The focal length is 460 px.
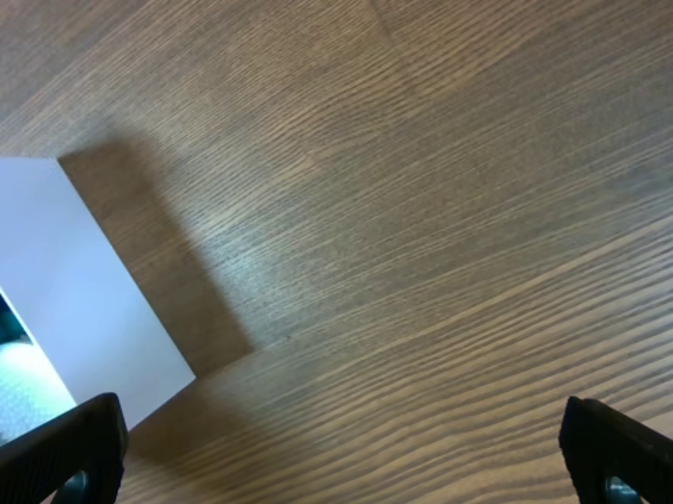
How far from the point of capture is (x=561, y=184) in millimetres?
252

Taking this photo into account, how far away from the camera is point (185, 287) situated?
32.4 centimetres

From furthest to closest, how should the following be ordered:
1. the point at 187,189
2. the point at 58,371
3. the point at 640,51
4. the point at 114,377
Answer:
the point at 187,189 > the point at 114,377 > the point at 58,371 > the point at 640,51

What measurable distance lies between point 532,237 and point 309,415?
18.8 cm

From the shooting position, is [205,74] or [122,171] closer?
[205,74]

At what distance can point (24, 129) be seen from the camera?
0.338m

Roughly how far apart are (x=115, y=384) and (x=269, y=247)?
12.6 cm

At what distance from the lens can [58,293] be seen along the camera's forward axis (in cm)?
27.9

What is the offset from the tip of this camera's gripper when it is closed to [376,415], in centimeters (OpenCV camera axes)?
(2.3, 7.5, 20.8)

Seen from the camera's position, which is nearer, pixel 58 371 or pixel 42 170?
pixel 58 371

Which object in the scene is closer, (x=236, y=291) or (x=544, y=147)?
(x=544, y=147)

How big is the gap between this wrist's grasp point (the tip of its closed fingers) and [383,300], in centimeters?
19.7

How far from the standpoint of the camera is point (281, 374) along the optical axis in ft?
1.039

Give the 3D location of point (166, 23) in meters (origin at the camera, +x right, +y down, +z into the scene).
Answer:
(-0.110, -0.149, 0.298)

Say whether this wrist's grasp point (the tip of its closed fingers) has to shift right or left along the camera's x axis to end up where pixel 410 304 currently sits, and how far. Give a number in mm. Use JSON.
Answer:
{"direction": "right", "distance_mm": 43}

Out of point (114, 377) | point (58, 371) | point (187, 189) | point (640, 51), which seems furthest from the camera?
point (187, 189)

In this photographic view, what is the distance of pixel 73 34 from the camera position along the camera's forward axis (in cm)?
31.6

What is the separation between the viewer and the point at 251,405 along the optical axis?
32.6 centimetres

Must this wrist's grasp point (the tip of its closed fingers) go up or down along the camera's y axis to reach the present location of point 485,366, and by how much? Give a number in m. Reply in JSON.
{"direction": "down", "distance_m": 0.037}

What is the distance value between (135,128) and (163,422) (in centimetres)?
21.7

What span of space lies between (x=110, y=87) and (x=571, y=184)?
304 mm

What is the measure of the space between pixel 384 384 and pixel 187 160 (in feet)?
0.654

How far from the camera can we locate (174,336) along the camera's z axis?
13.13 inches

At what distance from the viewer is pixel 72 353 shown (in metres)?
0.269

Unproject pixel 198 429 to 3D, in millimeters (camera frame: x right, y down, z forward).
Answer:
(-102, 132, 341)

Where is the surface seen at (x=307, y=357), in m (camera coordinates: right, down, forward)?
(-0.019, 0.072, 0.309)

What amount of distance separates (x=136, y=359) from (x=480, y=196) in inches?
9.52
